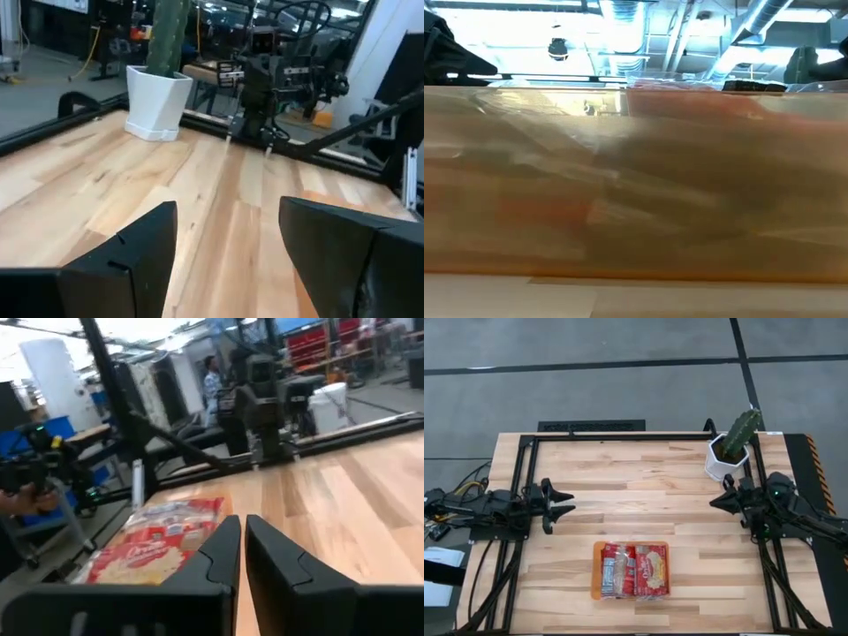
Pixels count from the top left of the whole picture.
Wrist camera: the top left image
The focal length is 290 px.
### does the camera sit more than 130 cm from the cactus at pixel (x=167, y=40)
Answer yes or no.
no

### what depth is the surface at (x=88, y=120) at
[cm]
approximately 69 cm

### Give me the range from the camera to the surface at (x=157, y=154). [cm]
approximately 60 cm

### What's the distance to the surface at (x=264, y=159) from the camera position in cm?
approximately 71 cm

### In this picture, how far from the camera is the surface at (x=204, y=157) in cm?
approximately 64 cm

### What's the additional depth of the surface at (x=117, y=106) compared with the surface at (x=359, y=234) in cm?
approximately 73 cm

